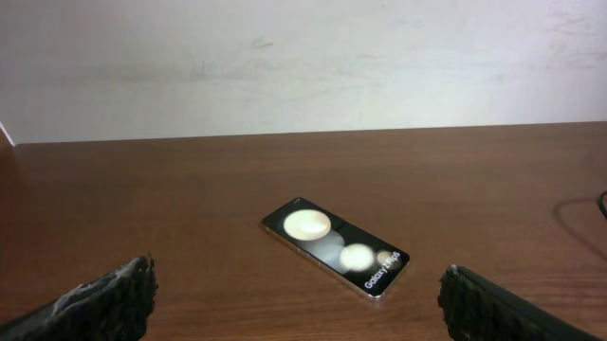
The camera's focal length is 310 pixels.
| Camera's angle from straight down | 60° |
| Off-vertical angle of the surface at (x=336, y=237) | 89° |
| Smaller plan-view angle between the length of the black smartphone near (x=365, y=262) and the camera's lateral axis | 44° |
